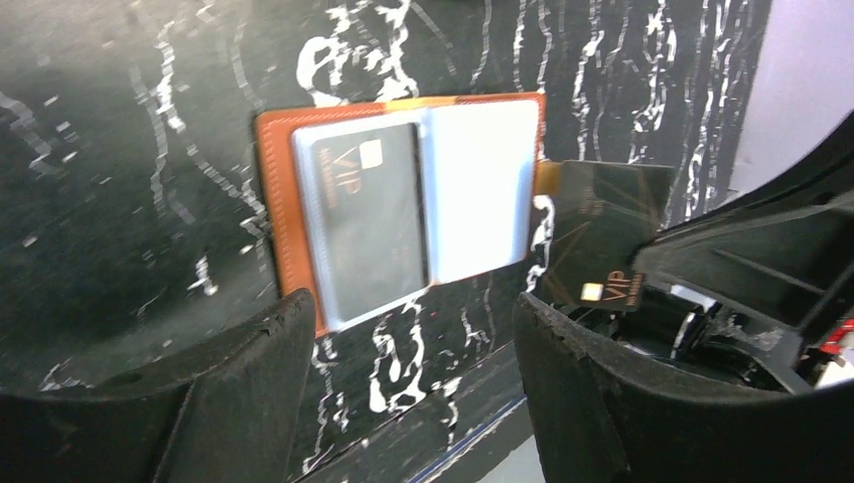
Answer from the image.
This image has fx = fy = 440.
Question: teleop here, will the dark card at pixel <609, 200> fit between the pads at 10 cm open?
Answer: yes

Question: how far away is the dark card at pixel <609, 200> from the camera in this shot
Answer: approx. 221 mm

